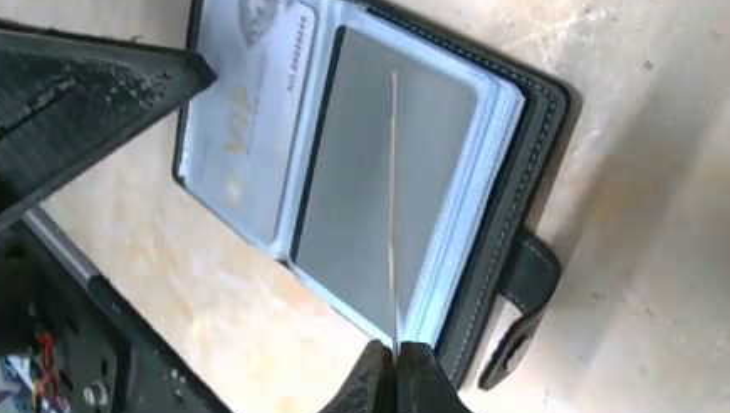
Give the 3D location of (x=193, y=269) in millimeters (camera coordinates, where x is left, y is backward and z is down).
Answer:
(75, -326, 28)

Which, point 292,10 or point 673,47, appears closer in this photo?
point 673,47

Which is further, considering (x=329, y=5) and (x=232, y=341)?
(x=232, y=341)

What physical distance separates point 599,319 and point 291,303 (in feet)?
0.43

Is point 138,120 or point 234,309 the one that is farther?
point 234,309

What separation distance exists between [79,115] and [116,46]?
2.4 centimetres

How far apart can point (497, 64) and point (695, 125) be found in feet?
0.18

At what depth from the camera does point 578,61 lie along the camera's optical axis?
18.4 centimetres

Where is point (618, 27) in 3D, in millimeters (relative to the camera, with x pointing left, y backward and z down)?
(-62, -175, -43)

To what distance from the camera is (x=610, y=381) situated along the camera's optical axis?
0.19 m

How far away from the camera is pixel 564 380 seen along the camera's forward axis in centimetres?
20.1

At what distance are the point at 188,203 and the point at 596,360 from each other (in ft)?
0.63

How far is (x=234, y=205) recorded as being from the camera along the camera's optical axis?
0.28 meters

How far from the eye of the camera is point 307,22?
0.768 ft

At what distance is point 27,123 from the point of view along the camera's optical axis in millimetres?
230

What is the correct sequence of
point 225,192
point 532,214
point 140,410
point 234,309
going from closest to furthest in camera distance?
point 532,214
point 225,192
point 234,309
point 140,410

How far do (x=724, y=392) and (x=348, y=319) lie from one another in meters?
0.12

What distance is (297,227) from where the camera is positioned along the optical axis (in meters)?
0.25

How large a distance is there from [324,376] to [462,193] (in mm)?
108

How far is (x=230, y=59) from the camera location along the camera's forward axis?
26.6cm

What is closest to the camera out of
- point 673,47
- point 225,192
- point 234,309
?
point 673,47

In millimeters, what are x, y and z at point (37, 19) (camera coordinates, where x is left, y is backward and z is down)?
(164, -384, -93)

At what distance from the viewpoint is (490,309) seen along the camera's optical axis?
211mm
